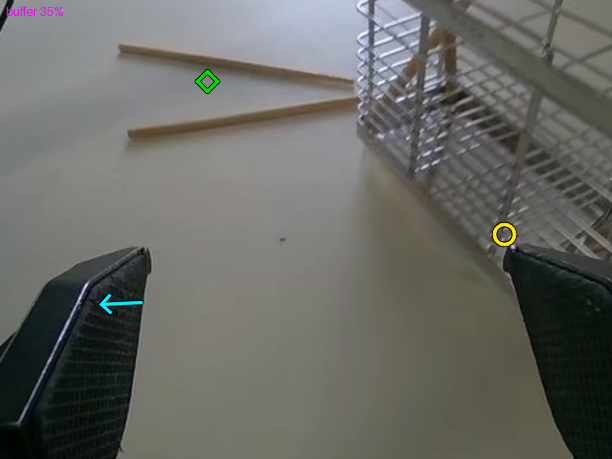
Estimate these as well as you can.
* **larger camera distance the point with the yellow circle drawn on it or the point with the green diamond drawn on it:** The point with the green diamond drawn on it
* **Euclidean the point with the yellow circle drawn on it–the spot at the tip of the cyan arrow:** 0.268 m
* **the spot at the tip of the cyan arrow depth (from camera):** 0.074 m
